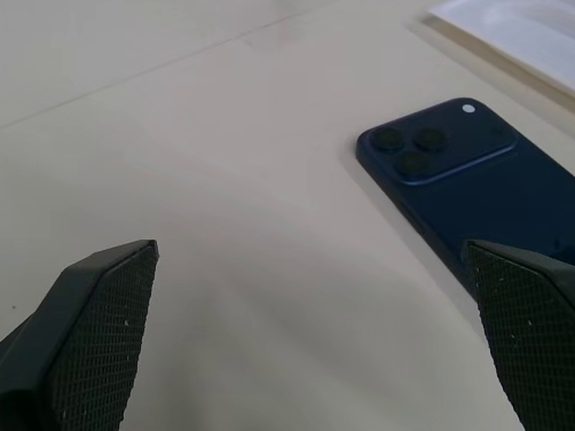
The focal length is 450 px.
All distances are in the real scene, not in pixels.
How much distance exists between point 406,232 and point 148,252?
0.411ft

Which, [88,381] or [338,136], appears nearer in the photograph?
[88,381]

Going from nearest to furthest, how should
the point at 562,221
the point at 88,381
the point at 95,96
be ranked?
the point at 88,381 < the point at 562,221 < the point at 95,96

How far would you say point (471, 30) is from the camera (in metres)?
0.274

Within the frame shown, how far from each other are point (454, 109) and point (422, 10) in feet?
0.344

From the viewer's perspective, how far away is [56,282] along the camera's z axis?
7.1cm

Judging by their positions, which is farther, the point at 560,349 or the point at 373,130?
the point at 373,130

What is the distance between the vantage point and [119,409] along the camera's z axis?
7.7 centimetres

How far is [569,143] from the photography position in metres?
0.221

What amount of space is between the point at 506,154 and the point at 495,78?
64mm

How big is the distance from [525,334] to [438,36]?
0.243 m

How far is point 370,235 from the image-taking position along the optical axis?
190mm

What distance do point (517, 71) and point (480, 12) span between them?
2.41 inches

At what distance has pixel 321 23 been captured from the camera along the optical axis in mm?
290

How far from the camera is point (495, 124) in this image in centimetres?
22.1

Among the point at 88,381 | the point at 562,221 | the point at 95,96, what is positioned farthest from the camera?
the point at 95,96

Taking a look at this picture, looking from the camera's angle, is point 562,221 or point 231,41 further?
point 231,41

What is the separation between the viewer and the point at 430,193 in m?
0.198

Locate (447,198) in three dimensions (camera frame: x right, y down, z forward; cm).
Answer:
(6.8, -0.7, 19.5)

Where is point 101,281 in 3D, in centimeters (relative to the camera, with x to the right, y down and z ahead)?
(-3.0, 1.1, 7.1)

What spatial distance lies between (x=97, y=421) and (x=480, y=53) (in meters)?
0.275

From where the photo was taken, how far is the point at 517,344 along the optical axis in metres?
0.082

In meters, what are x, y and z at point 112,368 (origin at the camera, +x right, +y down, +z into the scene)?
(-0.029, 0.026, 0.074)
